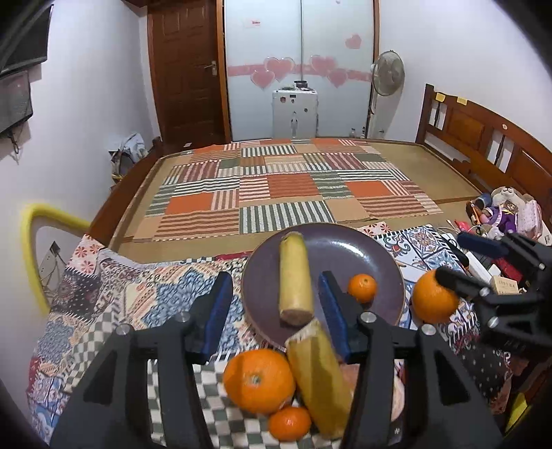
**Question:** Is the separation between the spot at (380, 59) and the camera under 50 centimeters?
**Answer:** No

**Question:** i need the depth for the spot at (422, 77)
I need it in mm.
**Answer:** It's roughly 1076 millimeters from the lens.

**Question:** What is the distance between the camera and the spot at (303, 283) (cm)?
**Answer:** Close to 21.4 centimeters.

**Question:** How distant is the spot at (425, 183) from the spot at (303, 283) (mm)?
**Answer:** It comes to 986 millimeters.

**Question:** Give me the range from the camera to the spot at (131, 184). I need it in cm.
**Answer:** Roughly 76.4 centimeters from the viewpoint.

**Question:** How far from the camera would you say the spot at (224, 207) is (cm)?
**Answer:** Maybe 70.8 centimeters.

